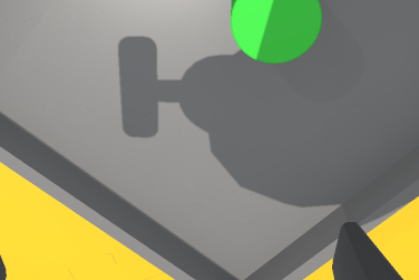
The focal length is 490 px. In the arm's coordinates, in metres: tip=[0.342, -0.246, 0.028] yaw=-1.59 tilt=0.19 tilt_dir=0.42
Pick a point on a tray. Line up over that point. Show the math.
Tray: at (165, 86)
Spot straight below the gripper: (197, 81)
Gap right in the picture ≈ -0.013 m
Gap up in the picture ≈ -0.002 m
Picture right, in the arm's axes = (cos(yaw), sin(yaw)) = (cos(-1.59), sin(-1.59)) = (-0.019, -1.000)
Picture up, in the arm's axes = (-sin(yaw), cos(yaw)) = (1.000, -0.019)
Move = gap right * picture right + gap up * picture up = -0.013 * (-0.019, -1.000) + (-0.002) * (1.000, -0.019) = (-0.002, 0.013) m
Target = tip + move = (0.342, -0.246) + (-0.002, 0.013) = (0.340, -0.233) m
Distance to move = sqrt((-0.002)^2 + 0.013^2) = 0.013 m
Lined up already (within 0.02 m)? 0.013 < 0.02, so yes
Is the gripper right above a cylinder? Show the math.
Cylinder: at (274, 12)
Spot straight below the gripper: (197, 81)
Gap right in the picture ≈ 0.027 m
Gap up in the picture ≈ 0.037 m
Picture right, in the arm's axes = (cos(yaw), sin(yaw)) = (cos(-1.59), sin(-1.59)) = (-0.019, -1.000)
Picture up, in the arm's axes = (-sin(yaw), cos(yaw)) = (1.000, -0.019)
Move = gap right * picture right + gap up * picture up = 0.027 * (-0.019, -1.000) + 0.037 * (1.000, -0.019) = (0.036, -0.028) m
Target = tip + move = (0.342, -0.246) + (0.036, -0.028) = (0.378, -0.274) m
Distance to move = sqrt(0.036^2 + (-0.028)^2) = 0.046 m
Lined up (within 0.02 m)? 0.046 >= 0.02, so no
